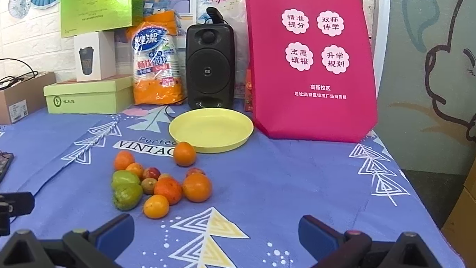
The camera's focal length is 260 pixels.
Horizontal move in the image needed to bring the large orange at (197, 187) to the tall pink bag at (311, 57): right.
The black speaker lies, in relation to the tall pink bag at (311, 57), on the left side of it in the image.
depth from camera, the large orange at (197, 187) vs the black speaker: closer
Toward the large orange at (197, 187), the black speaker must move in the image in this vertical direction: down.
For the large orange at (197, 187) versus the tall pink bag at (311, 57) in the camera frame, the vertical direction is down.
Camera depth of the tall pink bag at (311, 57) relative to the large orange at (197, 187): farther.
